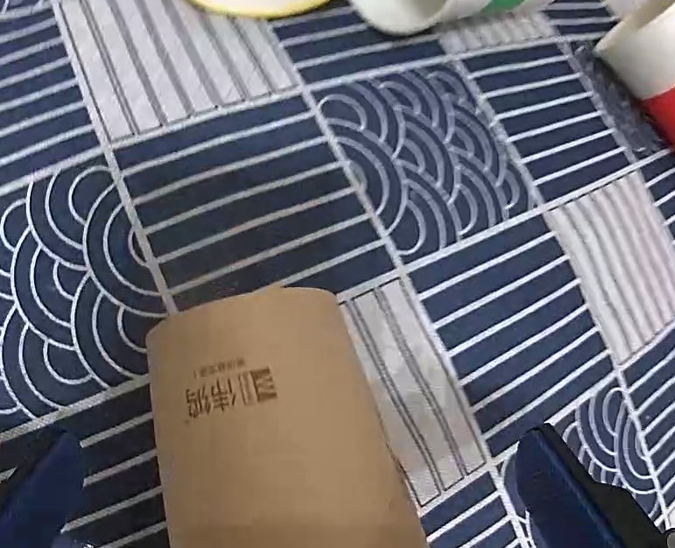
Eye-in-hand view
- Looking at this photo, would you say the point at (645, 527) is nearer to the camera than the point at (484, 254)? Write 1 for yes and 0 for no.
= 1
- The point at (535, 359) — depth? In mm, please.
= 189
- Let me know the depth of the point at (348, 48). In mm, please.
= 200
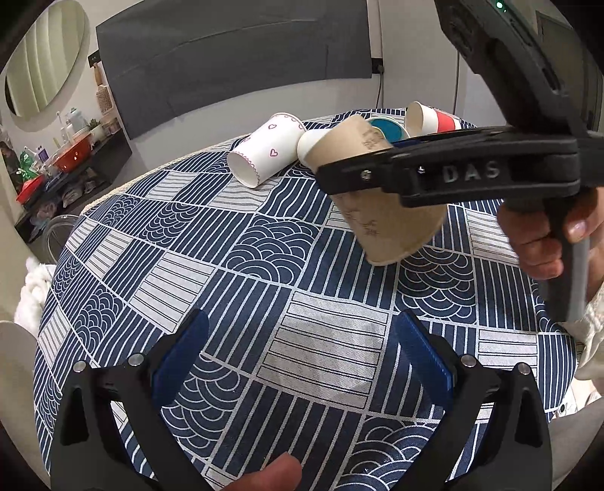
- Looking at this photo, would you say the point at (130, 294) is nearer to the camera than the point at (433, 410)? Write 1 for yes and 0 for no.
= 0
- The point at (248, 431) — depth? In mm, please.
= 107
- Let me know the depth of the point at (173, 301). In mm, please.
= 177
